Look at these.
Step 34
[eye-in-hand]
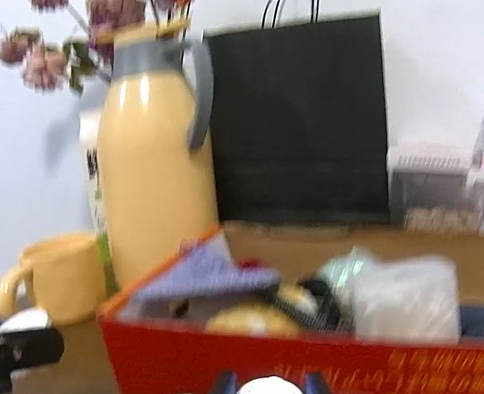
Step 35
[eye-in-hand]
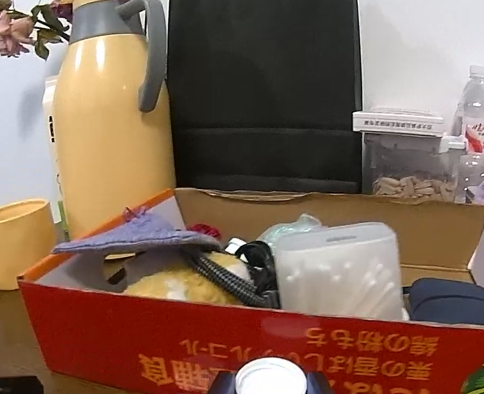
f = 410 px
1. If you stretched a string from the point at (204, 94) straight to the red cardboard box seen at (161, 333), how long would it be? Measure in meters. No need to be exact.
0.39
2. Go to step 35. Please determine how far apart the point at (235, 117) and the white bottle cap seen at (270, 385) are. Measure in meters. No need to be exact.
0.43
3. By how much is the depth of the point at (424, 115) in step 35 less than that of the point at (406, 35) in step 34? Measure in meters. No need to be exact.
0.14
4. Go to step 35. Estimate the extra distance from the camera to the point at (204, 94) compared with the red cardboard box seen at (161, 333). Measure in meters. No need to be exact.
0.33
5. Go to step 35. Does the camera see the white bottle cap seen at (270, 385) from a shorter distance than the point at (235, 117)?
Yes.
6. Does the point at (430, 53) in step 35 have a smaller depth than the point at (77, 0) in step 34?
Yes.
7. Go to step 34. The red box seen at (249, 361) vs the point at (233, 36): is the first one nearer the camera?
Yes.
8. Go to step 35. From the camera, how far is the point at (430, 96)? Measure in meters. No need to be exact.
0.52
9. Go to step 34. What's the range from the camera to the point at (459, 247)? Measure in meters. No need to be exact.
0.37
